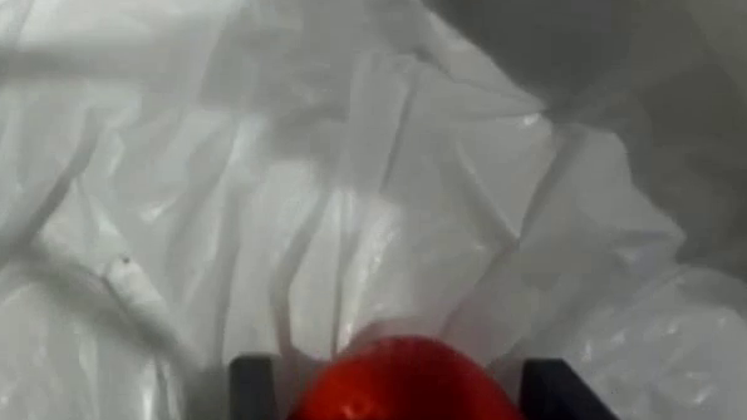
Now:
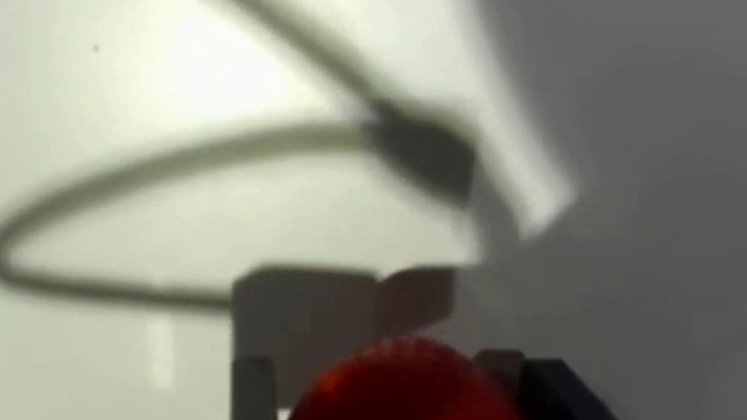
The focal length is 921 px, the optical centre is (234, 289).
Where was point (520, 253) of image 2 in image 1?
out of view
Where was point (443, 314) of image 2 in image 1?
out of view
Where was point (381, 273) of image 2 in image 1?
out of view
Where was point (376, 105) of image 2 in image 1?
out of view
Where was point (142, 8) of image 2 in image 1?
out of view
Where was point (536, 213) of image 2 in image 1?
out of view
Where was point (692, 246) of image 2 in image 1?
out of view
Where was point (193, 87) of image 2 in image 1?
out of view
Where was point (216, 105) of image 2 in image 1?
out of view
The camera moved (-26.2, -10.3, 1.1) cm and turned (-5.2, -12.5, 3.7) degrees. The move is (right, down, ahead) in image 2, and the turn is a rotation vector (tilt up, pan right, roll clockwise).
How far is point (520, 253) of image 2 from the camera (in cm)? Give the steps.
In image 1: out of view, so can't triangulate
Depth by eye: about 17.3 cm
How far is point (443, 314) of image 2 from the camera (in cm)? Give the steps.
In image 1: out of view, so can't triangulate
Depth by eye: about 18.0 cm
